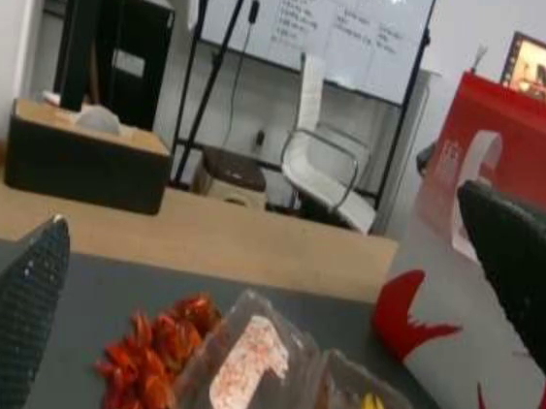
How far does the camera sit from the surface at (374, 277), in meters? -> About 0.857 m.
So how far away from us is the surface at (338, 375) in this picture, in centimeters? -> About 53.4 cm.
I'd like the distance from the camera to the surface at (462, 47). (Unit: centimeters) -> About 335.7 cm.
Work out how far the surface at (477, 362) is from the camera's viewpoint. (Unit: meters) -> About 0.550 m.
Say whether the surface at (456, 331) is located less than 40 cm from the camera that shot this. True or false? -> False.
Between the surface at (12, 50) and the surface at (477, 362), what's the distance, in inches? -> About 26.5 in.
